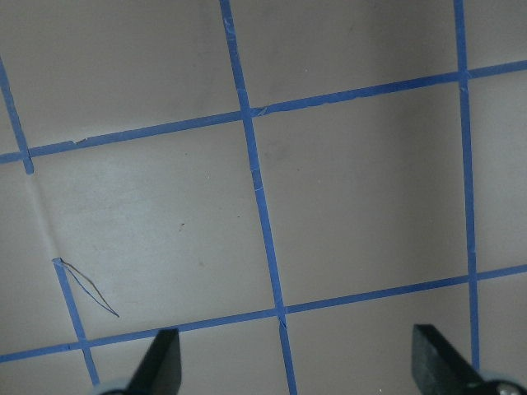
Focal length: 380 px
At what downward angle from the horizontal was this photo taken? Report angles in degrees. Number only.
77

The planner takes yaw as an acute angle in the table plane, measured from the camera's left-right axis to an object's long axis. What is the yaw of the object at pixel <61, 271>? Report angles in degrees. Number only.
80

